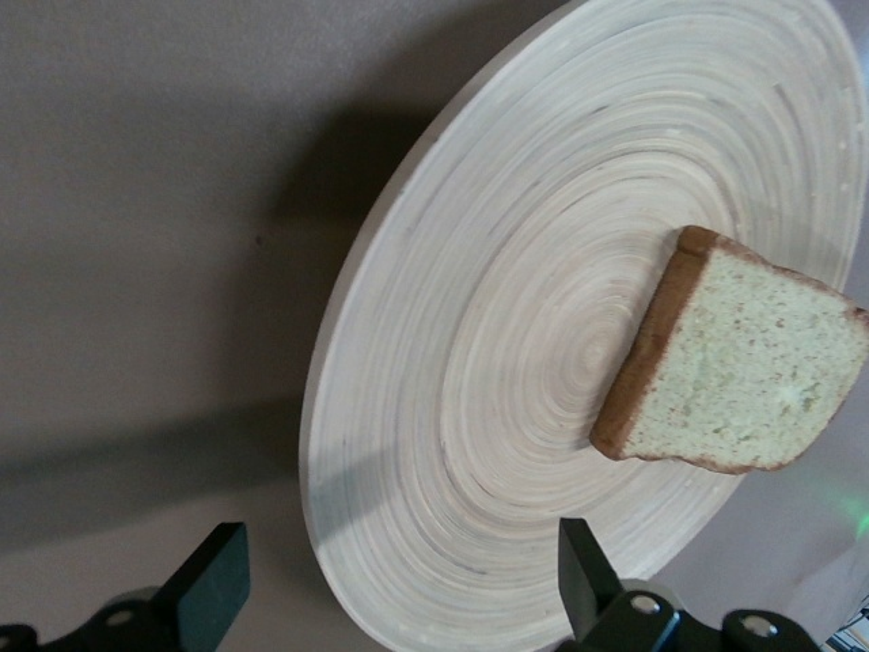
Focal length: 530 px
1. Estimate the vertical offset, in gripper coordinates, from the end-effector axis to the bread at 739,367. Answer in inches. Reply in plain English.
The TCP, moving up or down in the gripper's frame to center on the bread at 739,367, needs to go 1.4 in up.
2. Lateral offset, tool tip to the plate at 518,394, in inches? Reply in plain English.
The TCP must translate sideways to align with the plate at 518,394, by 1.8 in right.
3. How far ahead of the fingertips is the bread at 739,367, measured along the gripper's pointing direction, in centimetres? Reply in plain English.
Projected onto the approach axis, the distance from the fingertips to the bread at 739,367 comes to 10.1 cm.
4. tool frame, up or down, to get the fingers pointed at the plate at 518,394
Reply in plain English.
To aim directly at the plate at 518,394, the end effector must shift, in its own frame, up.
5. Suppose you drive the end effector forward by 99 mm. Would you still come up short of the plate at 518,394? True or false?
false
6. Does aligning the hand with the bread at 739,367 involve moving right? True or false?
true
